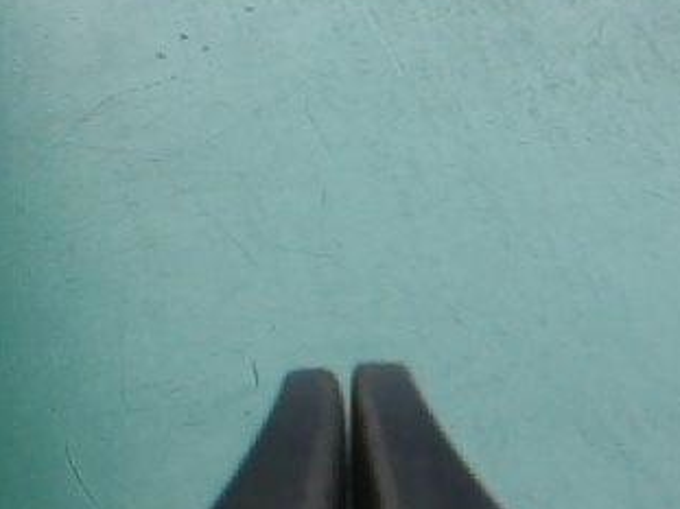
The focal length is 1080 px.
Query: In this picture, how far from the camera is the bare teal-green cover at (86, 86), in centimetres?
Result: It's roughly 37.8 cm from the lens.
Query: Pixel (20, 344) is less than 70 cm from camera, true? (Y/N)
Result: Y
Query: Tell me the distance from the viewpoint to pixel (475, 143). Report lengths in centimetres.
Result: The depth is 37.8 cm.
Query: In this picture, how far from the camera is pixel (219, 396), in centimetres?
Result: It's about 30.6 cm away.
Query: Estimate the camera's range to pixel (195, 162). Report lengths in centimetres.
Result: Pixel (195, 162) sits about 36.0 cm away.
Query: At what distance from the camera does pixel (506, 250) appear, in centimetres?
Result: 34.8 cm.
